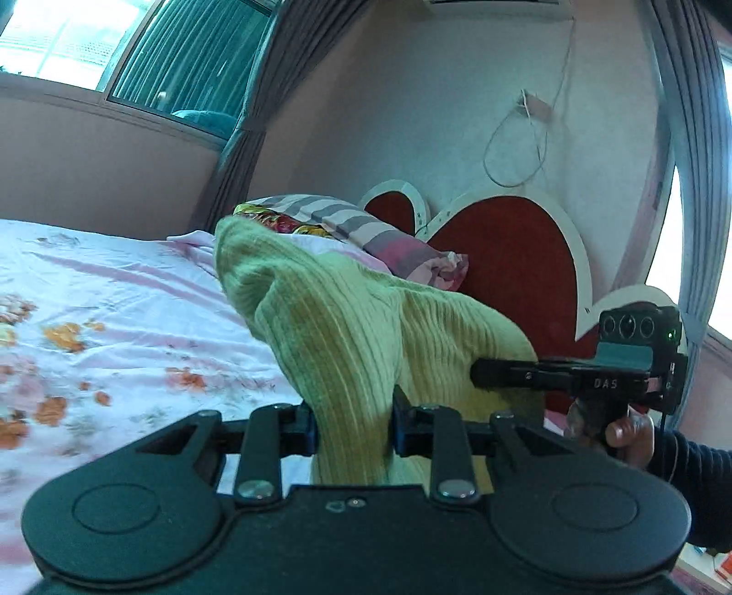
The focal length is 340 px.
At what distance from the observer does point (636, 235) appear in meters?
0.79

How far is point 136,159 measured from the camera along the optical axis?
1.20 m

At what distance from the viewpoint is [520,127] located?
3.363ft

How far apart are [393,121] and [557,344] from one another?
1217 millimetres

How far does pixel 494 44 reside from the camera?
108.9cm

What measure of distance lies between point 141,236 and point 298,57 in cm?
124.2

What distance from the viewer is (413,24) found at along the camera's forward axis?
4.537 feet

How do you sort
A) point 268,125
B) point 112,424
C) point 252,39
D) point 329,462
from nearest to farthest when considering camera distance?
point 329,462, point 112,424, point 268,125, point 252,39

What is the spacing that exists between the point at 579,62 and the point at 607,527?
1.55 m

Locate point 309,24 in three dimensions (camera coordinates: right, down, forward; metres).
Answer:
(-0.273, -1.540, 1.345)

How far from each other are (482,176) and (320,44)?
1253 mm

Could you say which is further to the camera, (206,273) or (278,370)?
(206,273)

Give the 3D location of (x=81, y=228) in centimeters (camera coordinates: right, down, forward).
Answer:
(-125.2, -36.1, 111.0)

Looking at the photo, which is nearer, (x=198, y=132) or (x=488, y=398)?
(x=488, y=398)

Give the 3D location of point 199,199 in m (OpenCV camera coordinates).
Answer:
(-0.817, -0.556, 1.536)

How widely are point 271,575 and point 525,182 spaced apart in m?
1.21

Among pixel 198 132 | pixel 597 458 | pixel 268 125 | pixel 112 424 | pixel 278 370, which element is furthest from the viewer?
pixel 268 125

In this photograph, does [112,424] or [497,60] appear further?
[497,60]

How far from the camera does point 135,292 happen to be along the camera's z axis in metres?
0.54

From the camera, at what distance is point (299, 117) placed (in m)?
1.69

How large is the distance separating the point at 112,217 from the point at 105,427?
56.06 inches

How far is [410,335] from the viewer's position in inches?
6.42

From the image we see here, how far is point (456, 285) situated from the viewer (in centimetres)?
109.5
